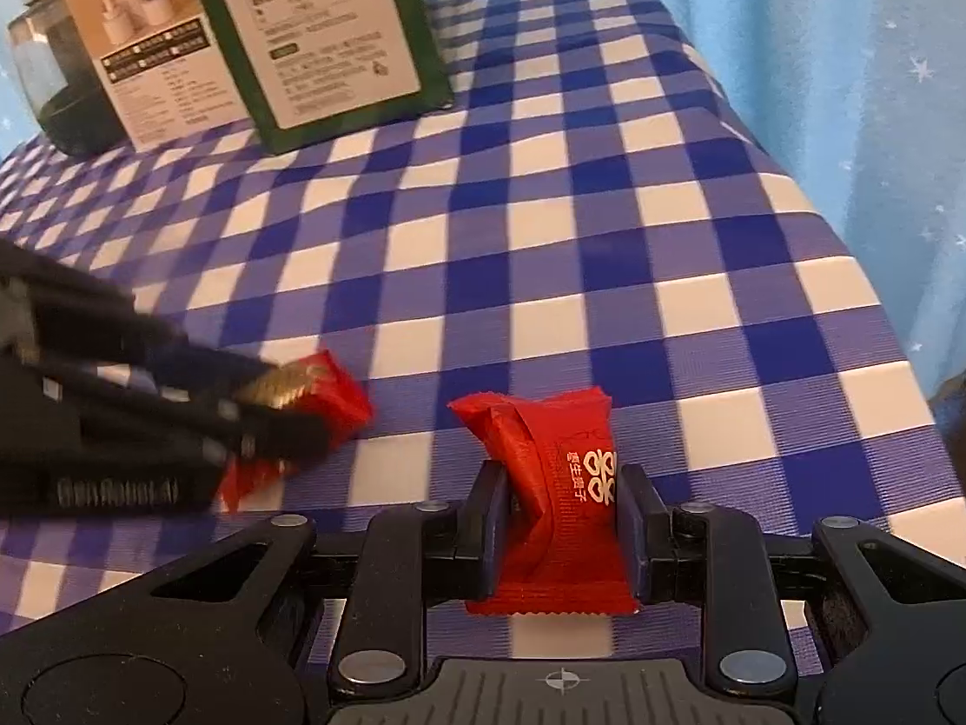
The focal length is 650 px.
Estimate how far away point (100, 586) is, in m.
0.194
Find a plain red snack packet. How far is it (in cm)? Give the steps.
Pixel: (555, 449)
Edges: (534, 400), (552, 612)
Span in the image = √((552 − 534)² + (612 − 400)²) = 213 px
Real span ≈ 4.8 cm
Distance from the camera = focal length × real span ÷ span in the image = 650 × 4.8 ÷ 213 = 14.6 cm
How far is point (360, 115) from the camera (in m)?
0.368
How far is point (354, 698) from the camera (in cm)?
5.4
